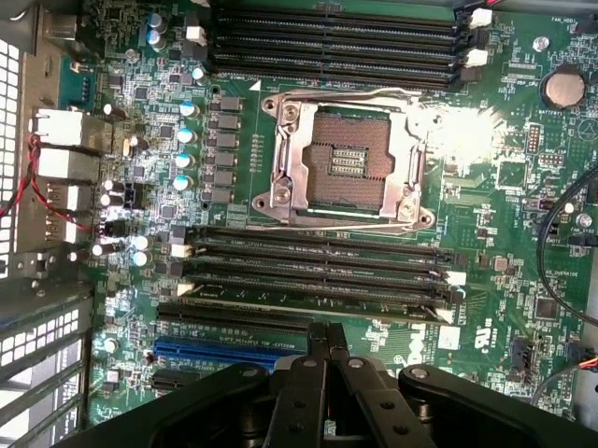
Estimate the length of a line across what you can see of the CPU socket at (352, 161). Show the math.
True size ≈ 8.3 cm
Edges: (274, 161), (424, 161)
Size in pixels = 424 - 274 = 150 px
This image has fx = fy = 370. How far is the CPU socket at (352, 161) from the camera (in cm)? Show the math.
Distance from the camera = focal length × true size / size in pixels = 370 × 8.3 / 150 = 20.5 cm
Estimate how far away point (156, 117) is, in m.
0.211
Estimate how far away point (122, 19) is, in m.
0.209
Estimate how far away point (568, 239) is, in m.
0.201
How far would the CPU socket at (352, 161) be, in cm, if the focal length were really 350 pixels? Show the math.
Distance from the camera = focal length × true size / size in pixels = 350 × 8.3 / 150 = 19.4 cm
